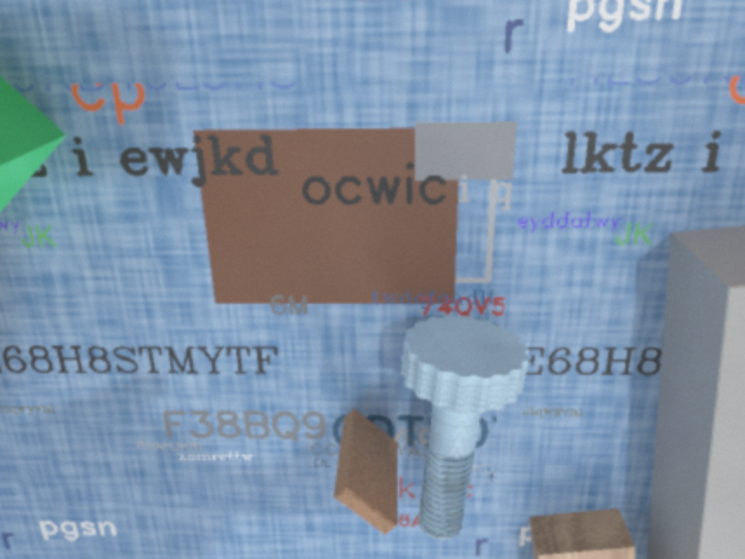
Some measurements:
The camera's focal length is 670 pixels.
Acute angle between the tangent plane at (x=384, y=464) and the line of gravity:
0 deg
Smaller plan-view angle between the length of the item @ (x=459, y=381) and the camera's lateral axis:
86 deg
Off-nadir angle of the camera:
24 deg
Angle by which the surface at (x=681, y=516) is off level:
90 deg
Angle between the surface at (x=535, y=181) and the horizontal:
0 deg
